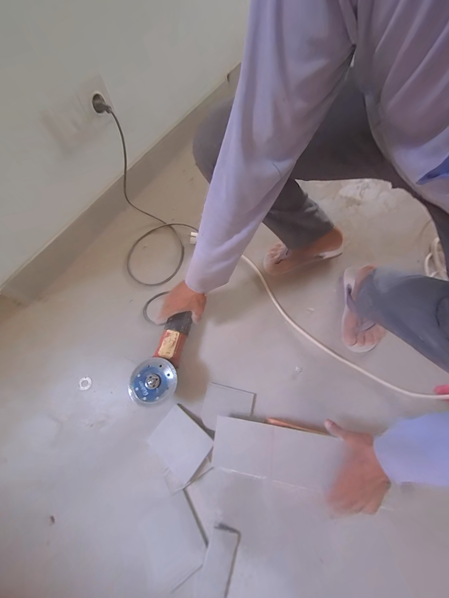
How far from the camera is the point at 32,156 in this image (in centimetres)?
43.7

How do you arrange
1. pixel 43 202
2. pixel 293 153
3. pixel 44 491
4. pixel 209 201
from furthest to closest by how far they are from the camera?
1. pixel 43 202
2. pixel 44 491
3. pixel 209 201
4. pixel 293 153

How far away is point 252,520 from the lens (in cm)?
44.3

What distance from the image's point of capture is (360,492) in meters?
0.36

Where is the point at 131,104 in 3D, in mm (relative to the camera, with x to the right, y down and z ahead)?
(-233, -489, 540)

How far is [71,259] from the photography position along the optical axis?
641mm

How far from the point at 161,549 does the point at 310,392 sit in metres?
0.43

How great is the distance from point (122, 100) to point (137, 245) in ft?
1.16

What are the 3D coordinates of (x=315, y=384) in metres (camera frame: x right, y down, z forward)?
(0.224, 0.212, 0.530)

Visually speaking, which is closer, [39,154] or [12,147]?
[12,147]

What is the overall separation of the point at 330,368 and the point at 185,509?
444 millimetres

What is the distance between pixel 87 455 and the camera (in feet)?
1.56

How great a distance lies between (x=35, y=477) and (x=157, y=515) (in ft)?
0.89

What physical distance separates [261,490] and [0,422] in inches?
23.34

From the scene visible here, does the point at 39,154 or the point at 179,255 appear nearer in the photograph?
the point at 39,154

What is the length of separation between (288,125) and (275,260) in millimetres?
452

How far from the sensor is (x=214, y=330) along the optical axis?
0.59 meters

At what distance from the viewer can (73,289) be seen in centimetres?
63.8

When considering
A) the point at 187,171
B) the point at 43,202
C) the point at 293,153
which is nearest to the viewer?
the point at 293,153

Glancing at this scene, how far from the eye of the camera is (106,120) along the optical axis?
1.855 feet

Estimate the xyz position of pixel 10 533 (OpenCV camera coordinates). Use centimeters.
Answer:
(-41.2, 45.1, 41.4)

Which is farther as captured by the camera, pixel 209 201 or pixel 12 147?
pixel 12 147

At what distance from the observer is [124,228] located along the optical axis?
2.372 ft
